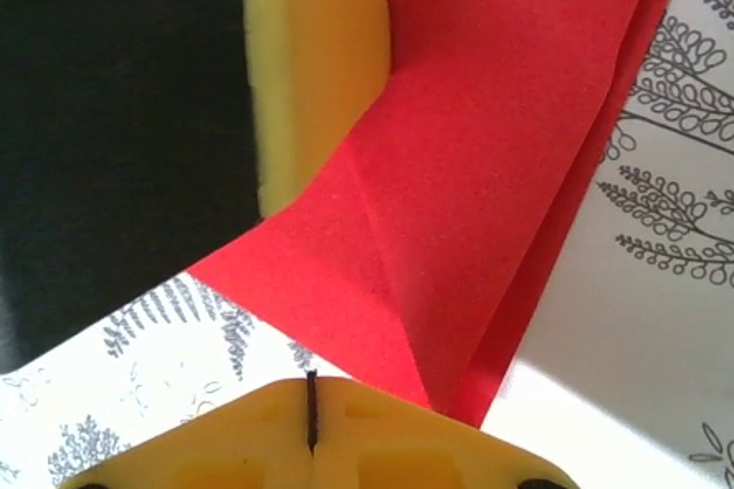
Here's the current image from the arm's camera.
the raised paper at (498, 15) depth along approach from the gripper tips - 1 inch.
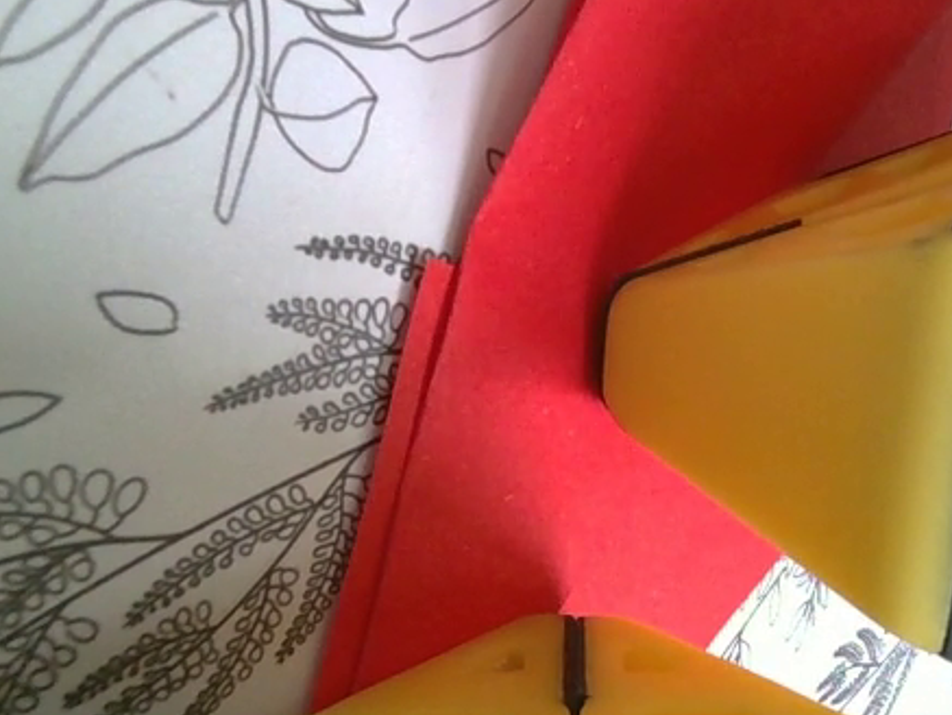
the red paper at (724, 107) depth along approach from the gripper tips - 1 inch.
